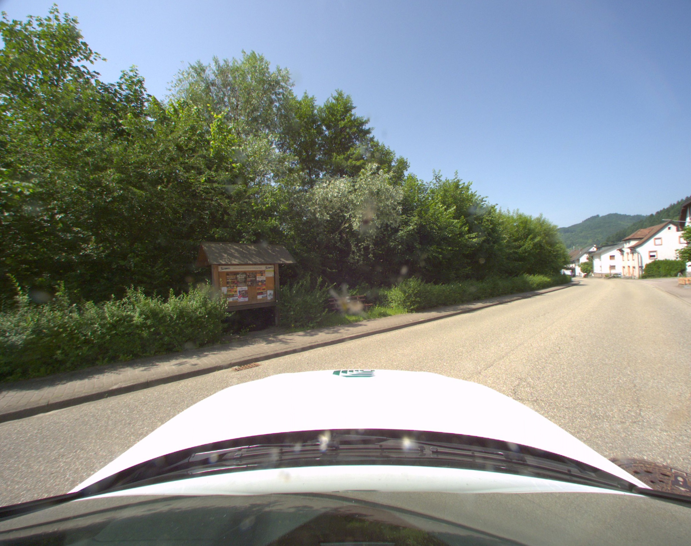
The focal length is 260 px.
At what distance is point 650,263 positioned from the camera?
5584cm

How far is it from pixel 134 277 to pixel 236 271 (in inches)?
93.9

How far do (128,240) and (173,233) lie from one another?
42.0 inches

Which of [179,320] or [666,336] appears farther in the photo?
[666,336]

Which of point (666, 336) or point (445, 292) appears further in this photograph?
point (445, 292)

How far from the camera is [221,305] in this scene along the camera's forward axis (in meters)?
6.22

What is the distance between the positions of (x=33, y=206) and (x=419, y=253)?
13.6 meters

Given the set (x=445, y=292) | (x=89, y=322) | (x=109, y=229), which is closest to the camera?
(x=89, y=322)

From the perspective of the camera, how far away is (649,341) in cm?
595

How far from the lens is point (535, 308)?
41.6ft

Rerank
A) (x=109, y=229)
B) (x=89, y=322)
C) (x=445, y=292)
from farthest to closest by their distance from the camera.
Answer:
(x=445, y=292) > (x=109, y=229) > (x=89, y=322)

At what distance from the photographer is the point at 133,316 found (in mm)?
5219

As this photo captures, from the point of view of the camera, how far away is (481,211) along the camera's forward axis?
19.4 meters

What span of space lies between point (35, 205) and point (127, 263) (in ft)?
7.93

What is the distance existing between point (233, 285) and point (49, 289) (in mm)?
4438

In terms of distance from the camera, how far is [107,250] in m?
6.65

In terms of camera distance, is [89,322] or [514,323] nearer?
[89,322]

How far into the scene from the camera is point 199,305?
592 centimetres

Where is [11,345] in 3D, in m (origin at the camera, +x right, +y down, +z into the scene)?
(-5.29, 1.14, 4.04)

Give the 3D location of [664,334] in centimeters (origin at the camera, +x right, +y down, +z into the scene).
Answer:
(807, 160, 665)

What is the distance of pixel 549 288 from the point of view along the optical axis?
3045cm

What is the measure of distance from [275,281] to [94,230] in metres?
4.64

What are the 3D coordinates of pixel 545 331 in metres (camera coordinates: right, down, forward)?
(5.28, 1.60, 7.01)
